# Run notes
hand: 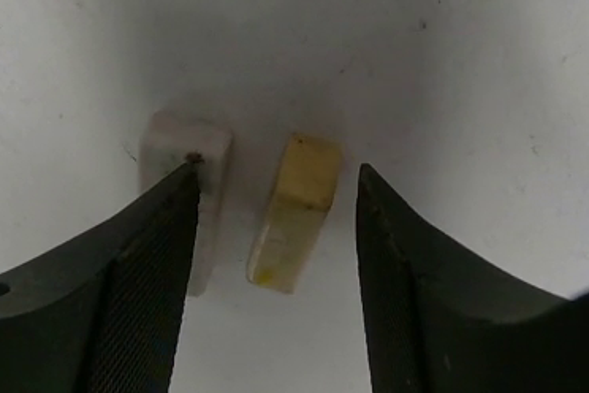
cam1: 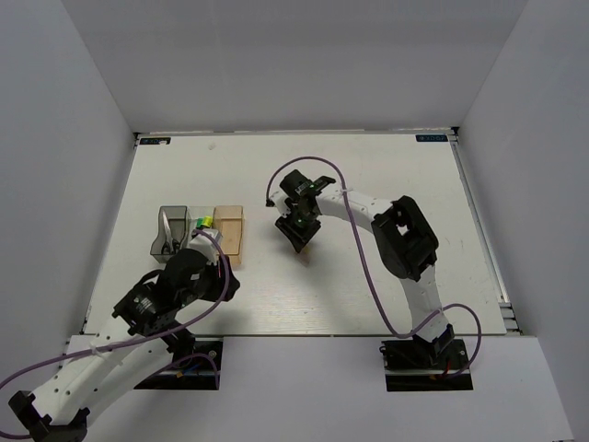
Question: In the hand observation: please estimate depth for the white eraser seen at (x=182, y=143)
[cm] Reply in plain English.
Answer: 14.7 centimetres.

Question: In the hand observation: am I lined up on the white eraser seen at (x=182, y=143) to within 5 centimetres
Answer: Yes

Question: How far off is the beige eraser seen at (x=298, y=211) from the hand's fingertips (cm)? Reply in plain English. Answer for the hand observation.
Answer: 1.5 centimetres, roughly.

